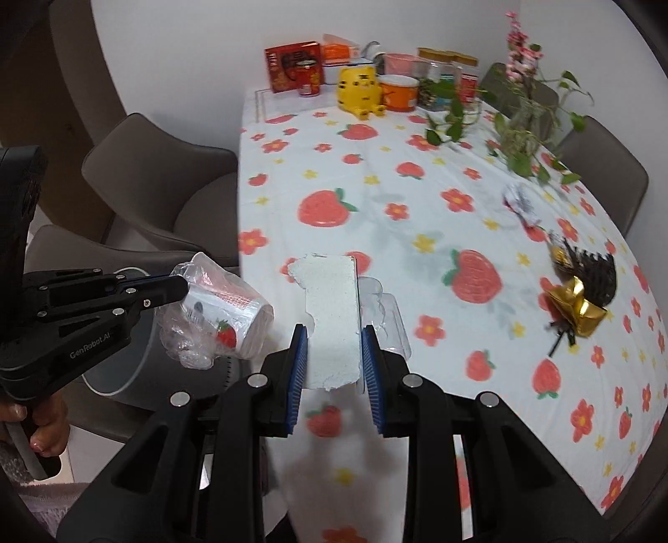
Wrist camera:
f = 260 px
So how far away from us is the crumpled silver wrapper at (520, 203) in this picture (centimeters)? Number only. 33
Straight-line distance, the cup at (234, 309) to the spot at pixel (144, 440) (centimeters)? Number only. 13
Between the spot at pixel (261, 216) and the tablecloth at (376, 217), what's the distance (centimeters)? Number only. 17
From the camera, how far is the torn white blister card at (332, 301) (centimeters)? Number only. 13
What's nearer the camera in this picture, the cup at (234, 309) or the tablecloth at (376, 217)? cup
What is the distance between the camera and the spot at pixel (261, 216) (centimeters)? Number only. 36
